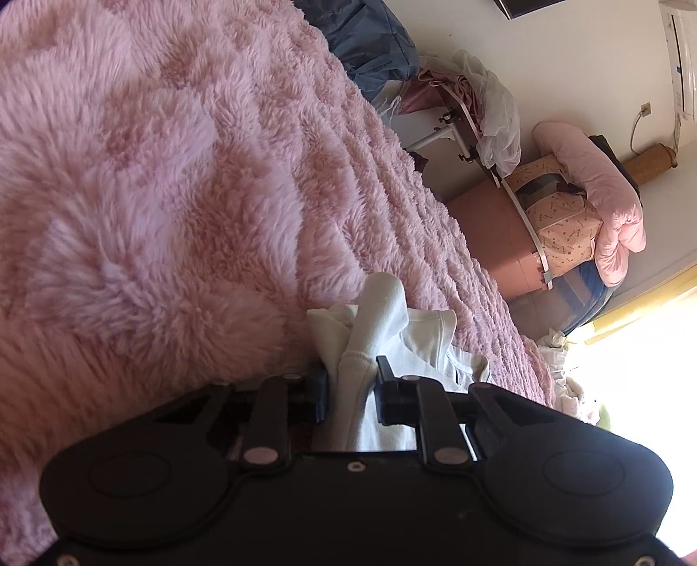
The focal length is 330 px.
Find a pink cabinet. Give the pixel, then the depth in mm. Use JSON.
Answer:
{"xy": [496, 231], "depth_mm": 1458}

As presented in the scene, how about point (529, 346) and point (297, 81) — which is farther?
point (529, 346)

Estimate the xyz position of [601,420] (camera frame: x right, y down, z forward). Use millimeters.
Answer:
(1391, 766, 1345)

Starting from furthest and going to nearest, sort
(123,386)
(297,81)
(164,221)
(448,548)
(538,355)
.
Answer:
(538,355) → (297,81) → (164,221) → (123,386) → (448,548)

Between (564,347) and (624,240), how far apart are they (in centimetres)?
64.9

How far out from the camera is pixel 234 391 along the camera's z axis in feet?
0.29

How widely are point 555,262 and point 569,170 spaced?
1.526ft

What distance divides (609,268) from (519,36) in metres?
1.21

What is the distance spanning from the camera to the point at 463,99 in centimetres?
110.3

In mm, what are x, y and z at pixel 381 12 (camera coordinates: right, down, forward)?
(89, -979, 858)

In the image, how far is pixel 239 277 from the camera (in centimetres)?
13.9

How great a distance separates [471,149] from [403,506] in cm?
155.4

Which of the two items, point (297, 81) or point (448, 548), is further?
point (297, 81)

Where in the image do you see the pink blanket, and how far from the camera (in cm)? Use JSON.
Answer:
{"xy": [174, 196], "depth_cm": 11.0}

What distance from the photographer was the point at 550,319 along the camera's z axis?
1546mm

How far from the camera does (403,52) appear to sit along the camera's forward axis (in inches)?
38.90

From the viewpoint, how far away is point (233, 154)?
15.3 centimetres

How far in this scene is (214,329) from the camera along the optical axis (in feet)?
0.38

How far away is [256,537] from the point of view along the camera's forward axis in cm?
3.9
